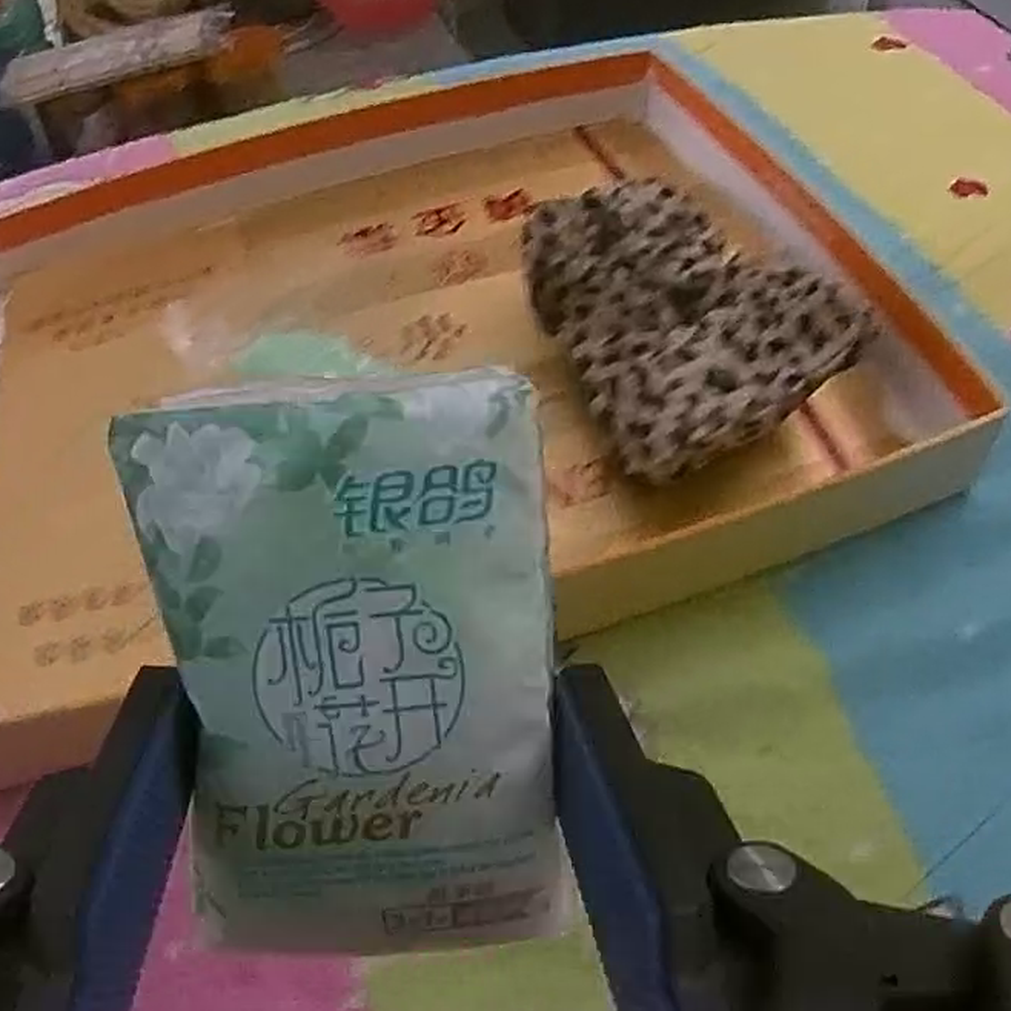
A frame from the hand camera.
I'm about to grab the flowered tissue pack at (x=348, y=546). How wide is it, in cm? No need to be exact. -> 4 cm
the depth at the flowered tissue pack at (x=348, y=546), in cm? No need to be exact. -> 10 cm
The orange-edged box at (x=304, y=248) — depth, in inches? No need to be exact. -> 14 in
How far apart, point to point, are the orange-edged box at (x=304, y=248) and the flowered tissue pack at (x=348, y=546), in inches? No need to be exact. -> 10 in
